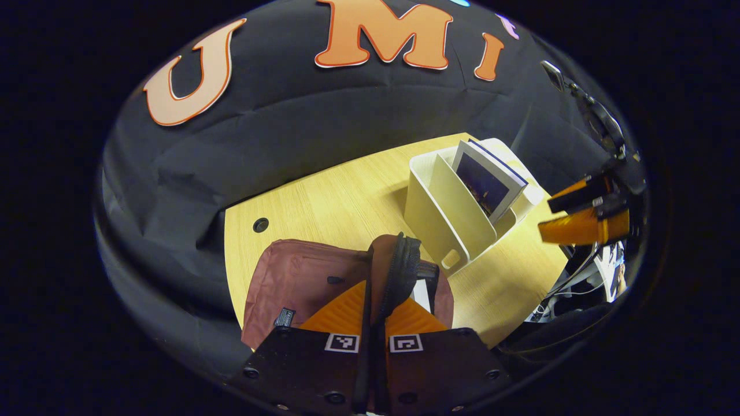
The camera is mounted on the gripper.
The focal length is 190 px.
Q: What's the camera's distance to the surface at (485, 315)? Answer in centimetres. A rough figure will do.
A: Estimated at 31 cm.
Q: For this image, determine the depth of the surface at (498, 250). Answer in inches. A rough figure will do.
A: About 16 in.
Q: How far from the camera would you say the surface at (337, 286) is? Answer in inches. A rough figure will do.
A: Looks like 12 in.
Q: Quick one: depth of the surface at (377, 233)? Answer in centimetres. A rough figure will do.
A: It's 46 cm away.
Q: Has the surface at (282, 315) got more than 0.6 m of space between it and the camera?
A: no
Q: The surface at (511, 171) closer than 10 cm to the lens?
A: no
